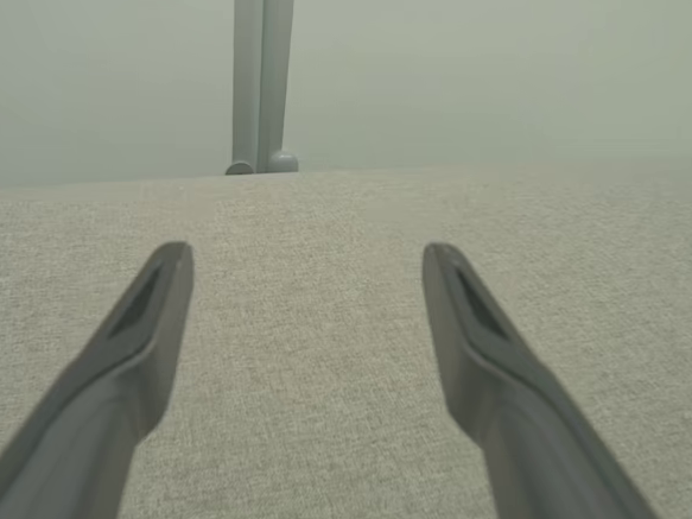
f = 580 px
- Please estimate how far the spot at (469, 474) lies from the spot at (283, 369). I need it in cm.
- 8.0 cm
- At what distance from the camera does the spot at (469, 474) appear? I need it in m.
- 0.214 m
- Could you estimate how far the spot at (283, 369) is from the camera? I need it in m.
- 0.241 m
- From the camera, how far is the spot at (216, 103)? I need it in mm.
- 668 mm
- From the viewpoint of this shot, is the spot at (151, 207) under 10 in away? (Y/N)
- N
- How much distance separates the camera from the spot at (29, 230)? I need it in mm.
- 306 mm
